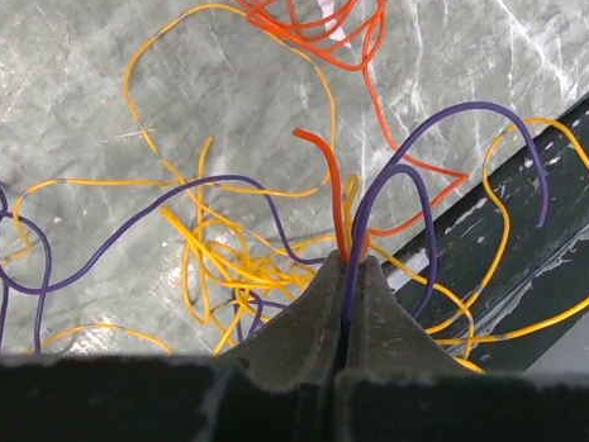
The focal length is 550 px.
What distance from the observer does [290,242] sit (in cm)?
27.7

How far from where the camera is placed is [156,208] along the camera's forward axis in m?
0.257

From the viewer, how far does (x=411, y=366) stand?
0.076m

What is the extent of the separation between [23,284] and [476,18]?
0.807ft

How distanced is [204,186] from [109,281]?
5.9 cm

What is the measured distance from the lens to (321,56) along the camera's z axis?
0.837 ft

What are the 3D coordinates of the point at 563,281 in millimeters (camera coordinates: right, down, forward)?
(168, 38, 322)

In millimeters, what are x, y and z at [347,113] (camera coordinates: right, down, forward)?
(27, -53, 266)

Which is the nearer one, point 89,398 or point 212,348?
point 89,398

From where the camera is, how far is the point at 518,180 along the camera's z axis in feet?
0.986

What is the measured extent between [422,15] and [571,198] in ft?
0.482

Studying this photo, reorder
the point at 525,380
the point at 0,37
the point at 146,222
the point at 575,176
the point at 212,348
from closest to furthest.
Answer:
the point at 525,380 → the point at 0,37 → the point at 146,222 → the point at 212,348 → the point at 575,176

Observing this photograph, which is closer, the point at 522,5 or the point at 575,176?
the point at 522,5

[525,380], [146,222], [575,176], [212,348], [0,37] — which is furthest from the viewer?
[575,176]

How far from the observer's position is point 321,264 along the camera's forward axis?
0.284 metres

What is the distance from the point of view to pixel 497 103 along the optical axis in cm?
28.4

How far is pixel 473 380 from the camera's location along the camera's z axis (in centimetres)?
3.2

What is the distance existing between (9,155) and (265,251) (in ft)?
0.375

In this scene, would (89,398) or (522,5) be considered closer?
(89,398)

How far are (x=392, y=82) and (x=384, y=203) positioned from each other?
0.062 metres

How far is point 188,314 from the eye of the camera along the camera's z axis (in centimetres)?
27.5

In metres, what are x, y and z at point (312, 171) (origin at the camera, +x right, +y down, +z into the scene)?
(0.010, -0.024, 0.270)

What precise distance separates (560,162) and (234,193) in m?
0.190
